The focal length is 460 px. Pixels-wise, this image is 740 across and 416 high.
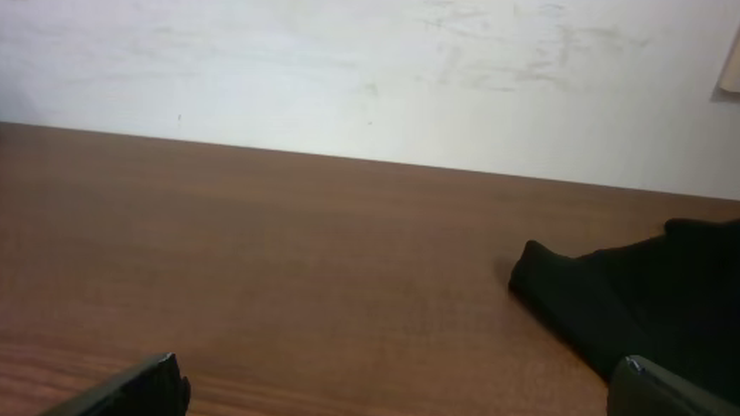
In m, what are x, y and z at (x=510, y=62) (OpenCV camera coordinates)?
(0.173, -0.179, 0.557)

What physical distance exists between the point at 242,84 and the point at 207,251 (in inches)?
10.91

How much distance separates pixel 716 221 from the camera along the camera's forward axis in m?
0.529

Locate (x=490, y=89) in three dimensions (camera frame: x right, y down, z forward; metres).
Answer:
(0.153, -0.150, 0.576)

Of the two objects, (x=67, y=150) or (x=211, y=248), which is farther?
(x=67, y=150)

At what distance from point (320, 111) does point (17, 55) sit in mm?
419

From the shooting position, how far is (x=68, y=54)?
2.081 ft

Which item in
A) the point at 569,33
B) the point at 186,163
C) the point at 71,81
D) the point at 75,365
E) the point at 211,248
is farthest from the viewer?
the point at 71,81

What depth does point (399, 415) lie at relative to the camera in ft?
0.935

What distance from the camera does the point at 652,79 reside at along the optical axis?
54.2 cm

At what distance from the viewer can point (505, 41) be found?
1.794 feet

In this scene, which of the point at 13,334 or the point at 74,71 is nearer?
the point at 13,334

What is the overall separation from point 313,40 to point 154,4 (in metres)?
0.204

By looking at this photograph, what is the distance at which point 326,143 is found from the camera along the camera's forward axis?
64.2 cm

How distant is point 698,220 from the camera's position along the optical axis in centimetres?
53.1

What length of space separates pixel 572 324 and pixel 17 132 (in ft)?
2.455

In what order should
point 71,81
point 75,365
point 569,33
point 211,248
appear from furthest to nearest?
point 71,81 > point 569,33 > point 211,248 > point 75,365

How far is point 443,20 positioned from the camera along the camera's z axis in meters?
0.546

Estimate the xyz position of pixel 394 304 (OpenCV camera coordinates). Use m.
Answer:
(0.020, 0.079, 0.375)

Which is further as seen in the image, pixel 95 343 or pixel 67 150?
pixel 67 150

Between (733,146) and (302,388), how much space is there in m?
0.611

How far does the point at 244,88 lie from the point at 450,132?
28.2 cm

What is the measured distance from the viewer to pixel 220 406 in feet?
0.942
